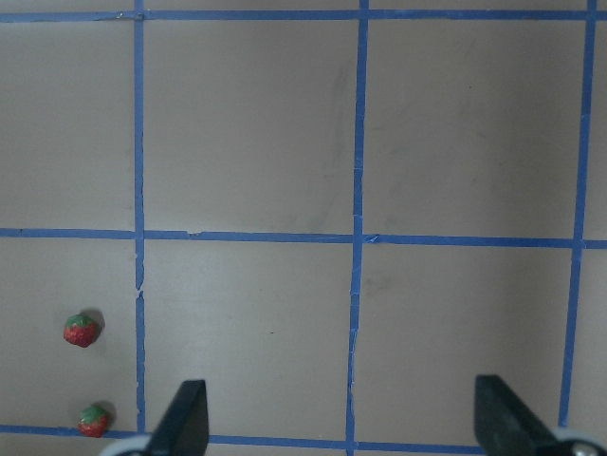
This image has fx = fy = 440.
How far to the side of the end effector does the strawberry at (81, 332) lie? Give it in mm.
258 mm to the left.

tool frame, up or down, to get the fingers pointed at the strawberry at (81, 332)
Down.

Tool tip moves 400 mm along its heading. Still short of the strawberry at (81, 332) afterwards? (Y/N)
N.

